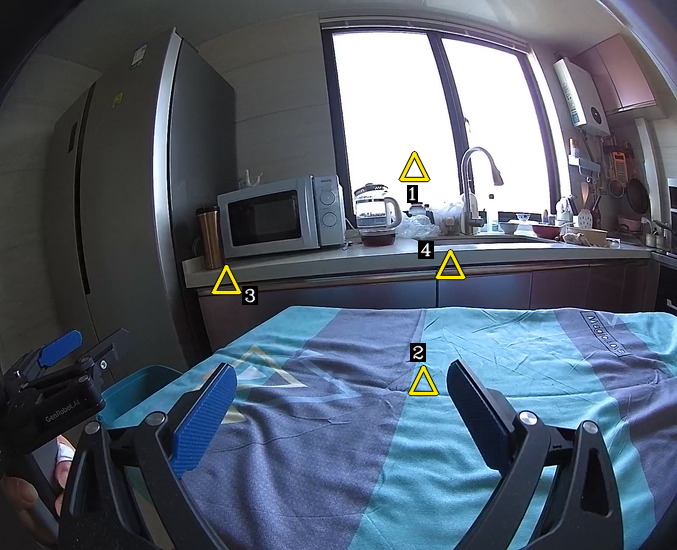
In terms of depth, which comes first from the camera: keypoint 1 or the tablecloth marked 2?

the tablecloth marked 2

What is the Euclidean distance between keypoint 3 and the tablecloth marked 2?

62.7cm

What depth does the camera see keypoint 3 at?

71.1cm

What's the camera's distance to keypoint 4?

66.8cm

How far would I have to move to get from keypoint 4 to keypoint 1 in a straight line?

82.4cm

